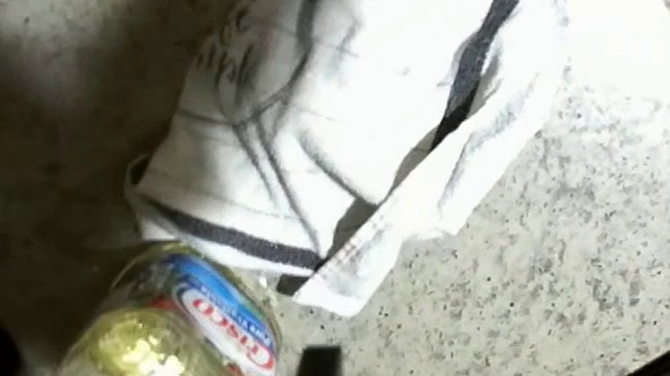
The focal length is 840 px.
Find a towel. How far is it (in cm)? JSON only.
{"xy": [374, 77], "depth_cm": 42.1}
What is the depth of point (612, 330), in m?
0.528
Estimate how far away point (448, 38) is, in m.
0.420
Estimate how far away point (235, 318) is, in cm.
44.8
